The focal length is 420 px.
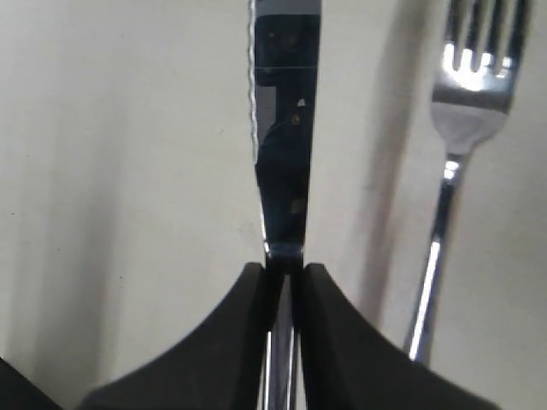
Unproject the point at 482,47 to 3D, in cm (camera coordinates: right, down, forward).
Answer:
(7.0, -4.7, 14.2)

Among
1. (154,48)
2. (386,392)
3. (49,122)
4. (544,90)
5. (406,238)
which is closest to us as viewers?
(386,392)

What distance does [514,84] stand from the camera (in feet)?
0.46

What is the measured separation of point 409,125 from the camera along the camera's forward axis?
15.7 centimetres

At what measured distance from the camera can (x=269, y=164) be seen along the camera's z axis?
0.350 feet

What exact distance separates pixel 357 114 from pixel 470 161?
44 mm

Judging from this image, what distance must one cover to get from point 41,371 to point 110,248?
0.404 ft

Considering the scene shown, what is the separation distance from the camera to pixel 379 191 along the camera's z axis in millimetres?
165

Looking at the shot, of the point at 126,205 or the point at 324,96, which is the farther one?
the point at 126,205

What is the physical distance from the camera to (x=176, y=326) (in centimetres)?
22.7

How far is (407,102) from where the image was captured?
15.6 centimetres

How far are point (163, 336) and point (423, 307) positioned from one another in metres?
0.14

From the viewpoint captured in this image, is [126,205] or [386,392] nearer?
[386,392]

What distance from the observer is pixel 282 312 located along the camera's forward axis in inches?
4.57

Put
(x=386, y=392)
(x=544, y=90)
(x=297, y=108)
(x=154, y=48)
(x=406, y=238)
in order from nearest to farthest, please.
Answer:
(x=386, y=392)
(x=297, y=108)
(x=544, y=90)
(x=406, y=238)
(x=154, y=48)

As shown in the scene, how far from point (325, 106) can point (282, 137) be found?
0.239ft

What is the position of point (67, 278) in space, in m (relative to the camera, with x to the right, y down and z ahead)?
(-0.130, 0.057, 0.269)

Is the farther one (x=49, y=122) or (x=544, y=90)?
(x=49, y=122)

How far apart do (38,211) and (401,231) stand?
0.757 ft

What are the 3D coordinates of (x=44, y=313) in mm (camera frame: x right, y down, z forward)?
(-154, 84, 286)

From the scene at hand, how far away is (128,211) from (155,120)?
0.06 meters

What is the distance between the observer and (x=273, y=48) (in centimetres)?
9.9

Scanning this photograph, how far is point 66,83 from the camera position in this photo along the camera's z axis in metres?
0.25
